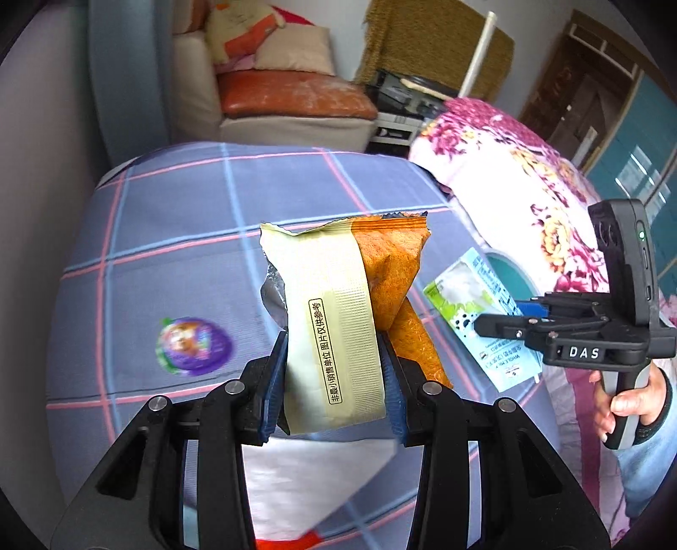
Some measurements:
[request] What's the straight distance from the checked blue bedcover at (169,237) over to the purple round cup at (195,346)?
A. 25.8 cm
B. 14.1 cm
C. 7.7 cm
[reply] B.
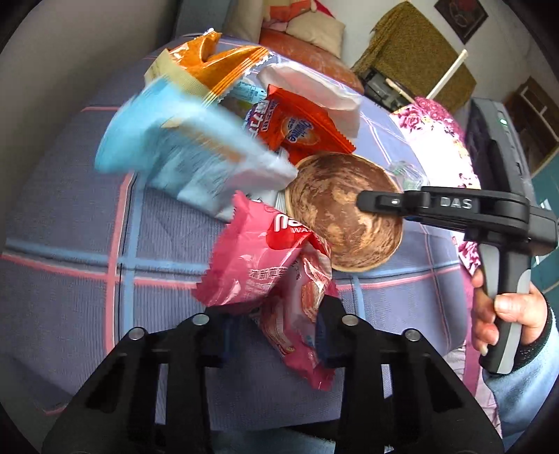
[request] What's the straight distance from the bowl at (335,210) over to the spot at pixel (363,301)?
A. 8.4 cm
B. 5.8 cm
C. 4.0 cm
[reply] A.
